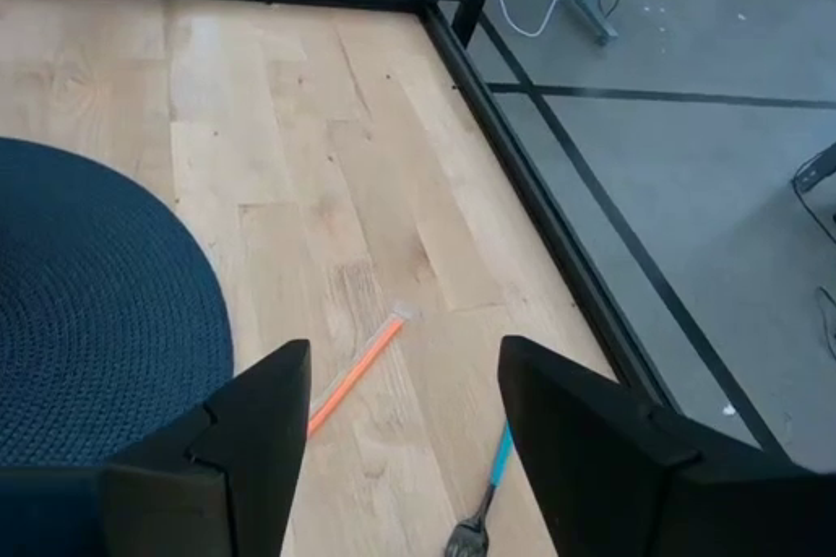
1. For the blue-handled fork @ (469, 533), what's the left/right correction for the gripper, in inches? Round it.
2 right
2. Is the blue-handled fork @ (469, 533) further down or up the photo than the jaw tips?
down
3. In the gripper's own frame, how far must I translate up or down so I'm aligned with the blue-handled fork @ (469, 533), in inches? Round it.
8 down
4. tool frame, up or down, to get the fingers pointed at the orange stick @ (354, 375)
down
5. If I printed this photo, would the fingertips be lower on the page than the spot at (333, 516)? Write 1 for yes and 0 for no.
0
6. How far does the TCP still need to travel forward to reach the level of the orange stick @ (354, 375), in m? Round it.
0.20
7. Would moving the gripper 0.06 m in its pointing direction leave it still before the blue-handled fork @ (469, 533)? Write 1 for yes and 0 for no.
1
